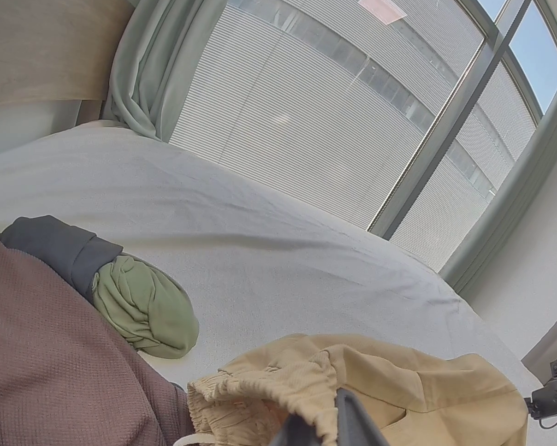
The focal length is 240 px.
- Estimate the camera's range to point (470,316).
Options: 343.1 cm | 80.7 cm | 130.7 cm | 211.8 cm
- 80.7 cm
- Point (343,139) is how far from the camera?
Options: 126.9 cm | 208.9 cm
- 126.9 cm
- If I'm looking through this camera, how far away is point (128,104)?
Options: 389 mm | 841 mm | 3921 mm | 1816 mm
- 841 mm
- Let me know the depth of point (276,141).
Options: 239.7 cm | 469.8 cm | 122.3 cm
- 122.3 cm
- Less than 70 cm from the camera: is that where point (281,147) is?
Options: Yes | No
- No
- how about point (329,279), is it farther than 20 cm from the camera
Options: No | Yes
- Yes
